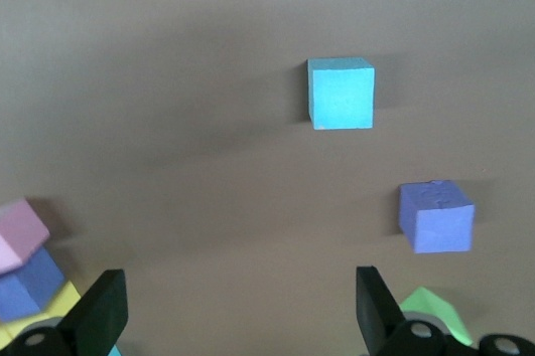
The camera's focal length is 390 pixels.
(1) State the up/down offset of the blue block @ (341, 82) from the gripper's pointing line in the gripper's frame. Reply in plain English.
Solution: Relative to where the jaws point in the wrist view, the blue block @ (341, 82) is 3.2 inches up.
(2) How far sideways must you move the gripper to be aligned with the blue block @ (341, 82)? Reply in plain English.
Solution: The lateral shift required before the jaws line up with the blue block @ (341, 82) is 3.2 inches right.
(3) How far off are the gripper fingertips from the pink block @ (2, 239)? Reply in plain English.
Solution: The separation between the fingertips and the pink block @ (2, 239) measures 16.1 inches.
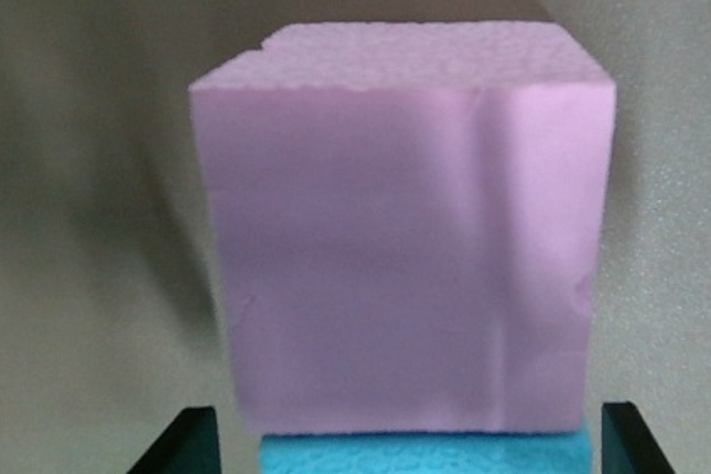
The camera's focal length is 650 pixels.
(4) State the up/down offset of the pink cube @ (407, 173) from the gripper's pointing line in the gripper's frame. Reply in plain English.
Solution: Relative to where the jaws point in the wrist view, the pink cube is 2.7 inches up.
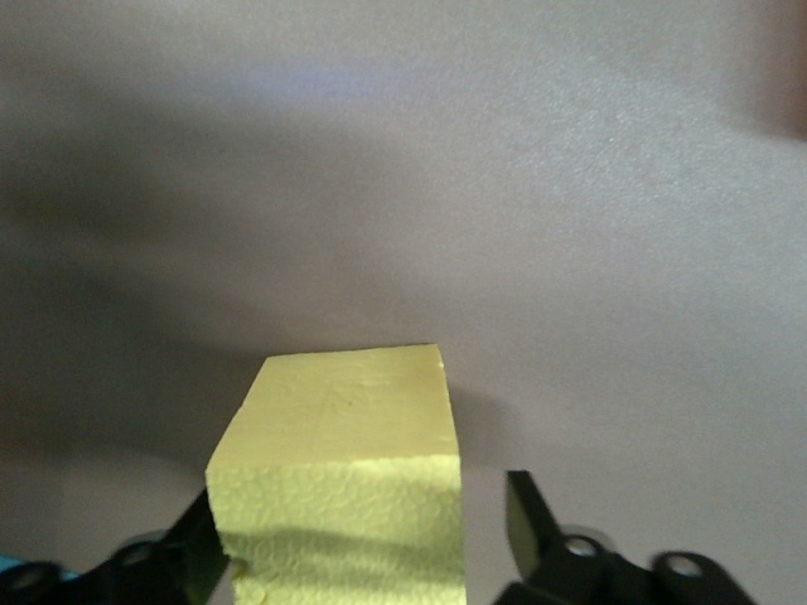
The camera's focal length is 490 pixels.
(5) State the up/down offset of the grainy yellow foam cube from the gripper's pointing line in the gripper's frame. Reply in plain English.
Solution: Relative to where the jaws point in the wrist view, the grainy yellow foam cube is 1.2 inches up.
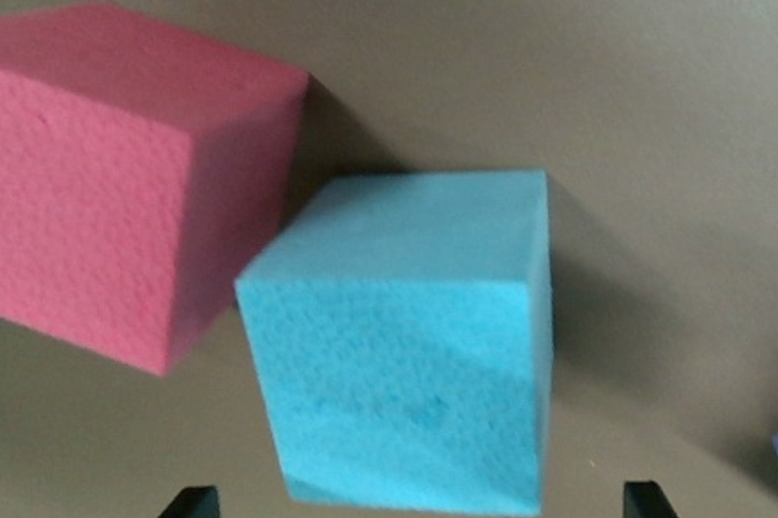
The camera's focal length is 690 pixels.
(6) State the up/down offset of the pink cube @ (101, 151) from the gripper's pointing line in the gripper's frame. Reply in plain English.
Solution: Relative to where the jaws point in the wrist view, the pink cube @ (101, 151) is 3.2 inches up.
